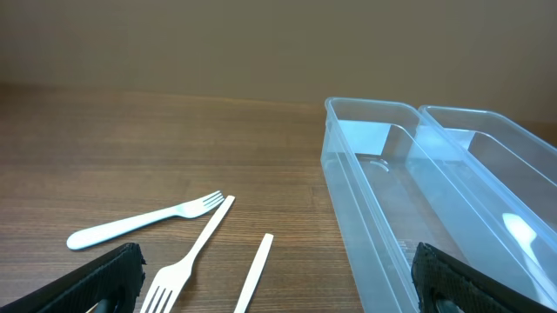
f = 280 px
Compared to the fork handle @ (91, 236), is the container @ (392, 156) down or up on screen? up
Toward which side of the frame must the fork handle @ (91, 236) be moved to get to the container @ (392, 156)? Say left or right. right
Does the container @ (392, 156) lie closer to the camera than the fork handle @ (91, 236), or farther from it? farther
